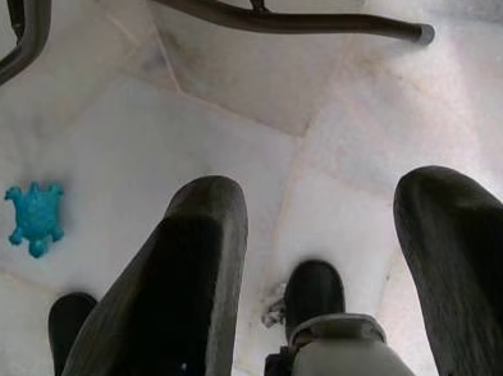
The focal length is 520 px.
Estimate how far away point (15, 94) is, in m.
0.675
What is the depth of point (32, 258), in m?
0.652
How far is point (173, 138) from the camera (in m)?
0.663
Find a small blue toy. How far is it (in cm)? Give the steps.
Location: (35, 216)
Edge pixels: (33, 182), (33, 256)
Span in the image = 256 − 182 = 74 px
Physical span ≈ 9.2 cm
Distance = focal length × physical span / span in the image = 520 × 9.2 / 74 = 64.6 cm
